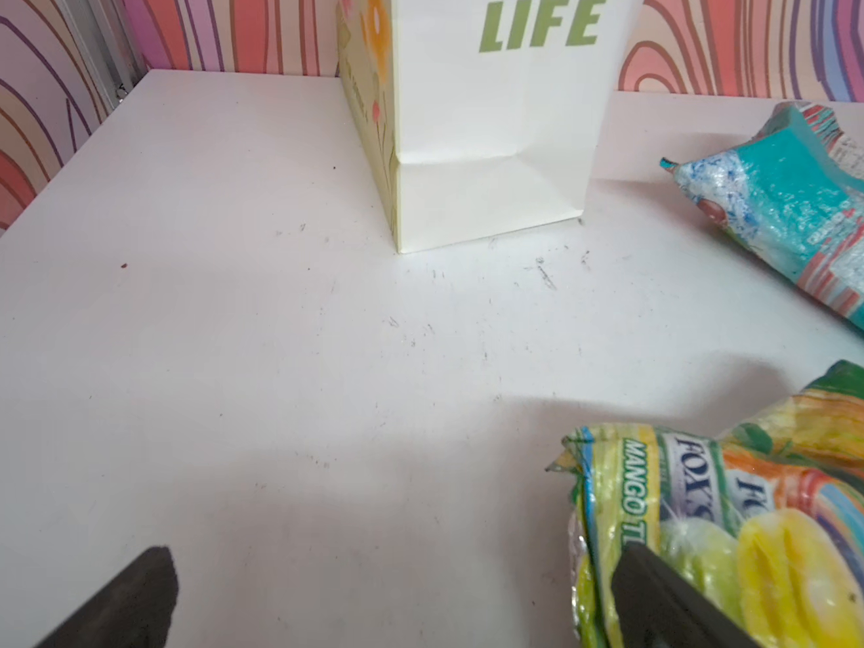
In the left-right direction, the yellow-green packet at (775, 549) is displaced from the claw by four inches to the right.
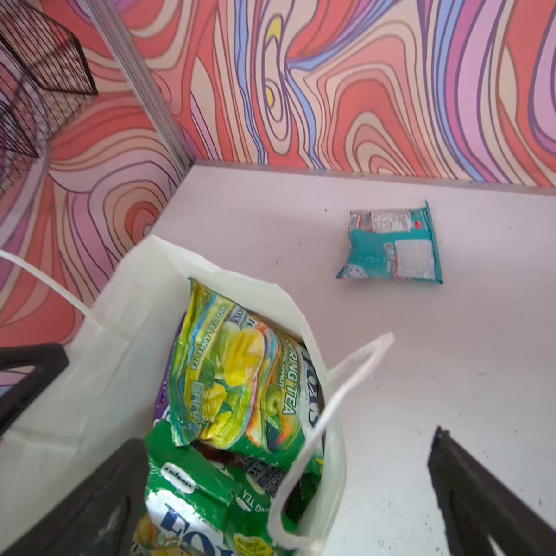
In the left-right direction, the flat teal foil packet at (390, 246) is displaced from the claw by six inches to the right.
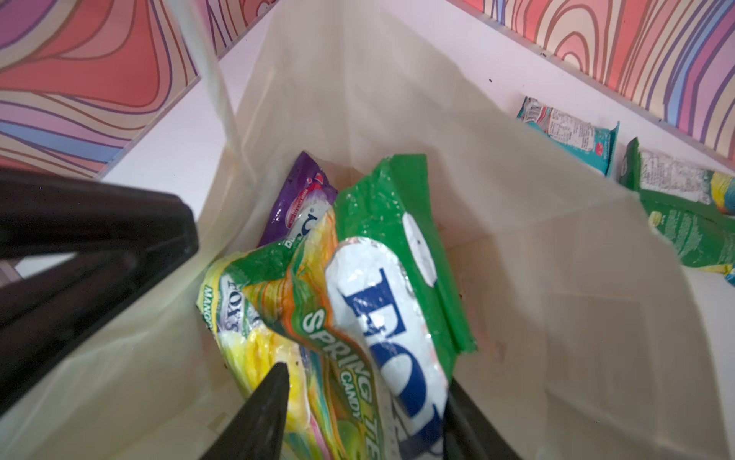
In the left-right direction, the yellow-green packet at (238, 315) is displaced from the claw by two inches to the left.
